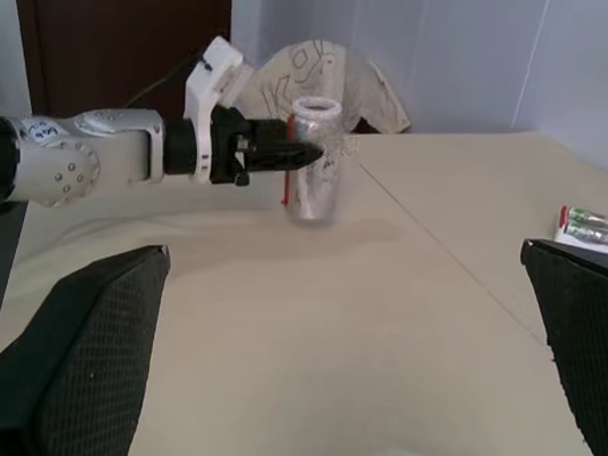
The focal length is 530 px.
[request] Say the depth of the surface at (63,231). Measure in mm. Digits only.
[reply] 482
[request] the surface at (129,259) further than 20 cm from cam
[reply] No.
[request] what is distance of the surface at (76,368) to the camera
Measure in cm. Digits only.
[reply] 6.4
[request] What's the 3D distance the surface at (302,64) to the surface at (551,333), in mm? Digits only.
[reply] 1418
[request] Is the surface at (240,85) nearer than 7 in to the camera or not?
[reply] No.
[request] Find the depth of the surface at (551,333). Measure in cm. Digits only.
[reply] 9.3
